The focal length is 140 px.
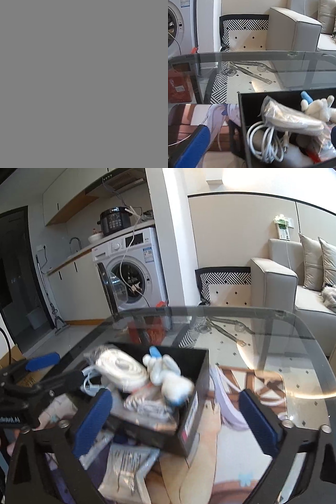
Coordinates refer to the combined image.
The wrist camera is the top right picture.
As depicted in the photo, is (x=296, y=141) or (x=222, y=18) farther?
(x=222, y=18)

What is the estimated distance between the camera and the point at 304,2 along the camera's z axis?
1.248m

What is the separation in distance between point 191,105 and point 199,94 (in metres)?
0.038

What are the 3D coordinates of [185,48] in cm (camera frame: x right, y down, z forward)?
(-50.1, -26.2, 97.3)

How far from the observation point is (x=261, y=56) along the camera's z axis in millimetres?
512

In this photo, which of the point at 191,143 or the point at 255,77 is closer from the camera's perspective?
the point at 191,143

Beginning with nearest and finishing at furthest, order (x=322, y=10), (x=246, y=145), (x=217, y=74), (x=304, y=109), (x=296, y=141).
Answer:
(x=246, y=145), (x=296, y=141), (x=304, y=109), (x=217, y=74), (x=322, y=10)

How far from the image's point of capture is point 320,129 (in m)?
0.150

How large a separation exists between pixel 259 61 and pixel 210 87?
0.742 feet

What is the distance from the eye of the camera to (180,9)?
0.814 metres

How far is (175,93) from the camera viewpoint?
0.309 metres

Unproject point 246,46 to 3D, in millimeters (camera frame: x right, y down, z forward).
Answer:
(-69, -431, 1629)

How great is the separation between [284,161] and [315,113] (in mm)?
81

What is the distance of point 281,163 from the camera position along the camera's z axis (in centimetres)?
14.9

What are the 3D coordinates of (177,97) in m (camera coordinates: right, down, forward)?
(-0.171, 0.030, 0.299)

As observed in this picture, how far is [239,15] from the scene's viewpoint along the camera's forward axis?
140.3cm

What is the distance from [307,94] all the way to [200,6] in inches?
38.20

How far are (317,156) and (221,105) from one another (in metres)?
0.201

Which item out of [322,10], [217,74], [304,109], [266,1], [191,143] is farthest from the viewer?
[266,1]

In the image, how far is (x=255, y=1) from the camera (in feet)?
4.410

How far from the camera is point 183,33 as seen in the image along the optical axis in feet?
3.013

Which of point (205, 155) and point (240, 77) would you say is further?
point (240, 77)

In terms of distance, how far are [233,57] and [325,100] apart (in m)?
0.366
